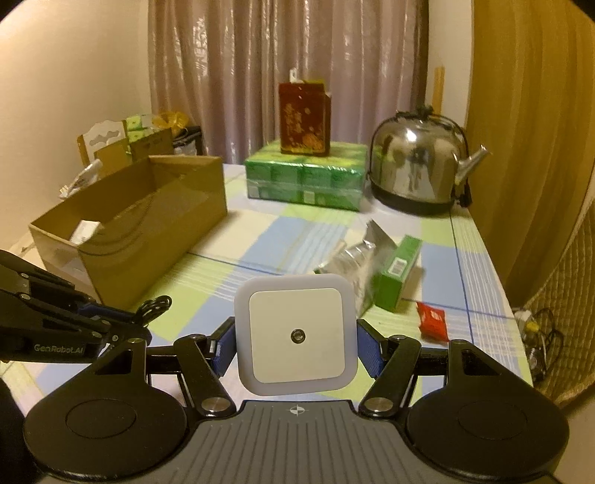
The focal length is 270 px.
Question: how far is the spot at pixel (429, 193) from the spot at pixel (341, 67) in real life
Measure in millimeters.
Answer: 1163 mm

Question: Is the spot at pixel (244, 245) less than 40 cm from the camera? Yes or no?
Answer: no

